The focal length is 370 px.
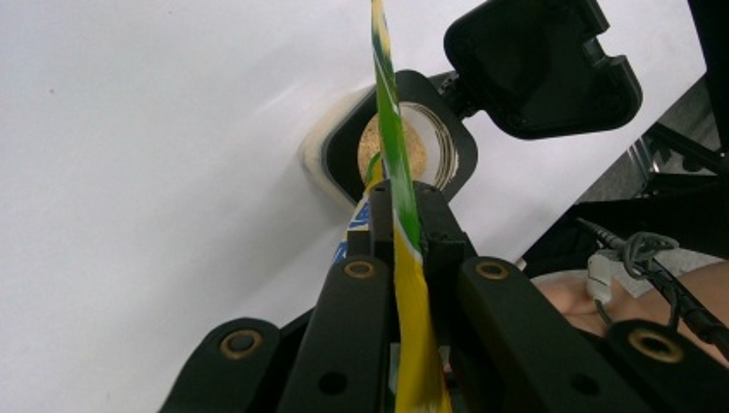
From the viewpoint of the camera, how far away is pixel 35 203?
21.2 centimetres

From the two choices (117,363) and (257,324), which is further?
(117,363)

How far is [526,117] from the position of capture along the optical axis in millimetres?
185

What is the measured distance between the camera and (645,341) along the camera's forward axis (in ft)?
0.20

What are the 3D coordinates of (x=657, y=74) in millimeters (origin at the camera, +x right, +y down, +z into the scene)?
(289, -130, 365)

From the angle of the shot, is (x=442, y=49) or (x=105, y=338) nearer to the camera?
(x=105, y=338)

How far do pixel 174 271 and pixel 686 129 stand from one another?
160.2cm

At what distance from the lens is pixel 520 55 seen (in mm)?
162

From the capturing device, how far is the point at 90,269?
227 millimetres

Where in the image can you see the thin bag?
[387,104]

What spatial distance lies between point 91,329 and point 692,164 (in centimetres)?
165.1

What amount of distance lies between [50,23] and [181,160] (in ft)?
0.32

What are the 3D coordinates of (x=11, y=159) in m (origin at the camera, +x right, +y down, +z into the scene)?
(-0.196, -0.026, 0.206)

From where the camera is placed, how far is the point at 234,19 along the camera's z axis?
234 millimetres

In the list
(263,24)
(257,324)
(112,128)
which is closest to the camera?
(257,324)

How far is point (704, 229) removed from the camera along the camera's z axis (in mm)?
403

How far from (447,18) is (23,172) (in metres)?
0.29

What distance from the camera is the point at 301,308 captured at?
27.8cm
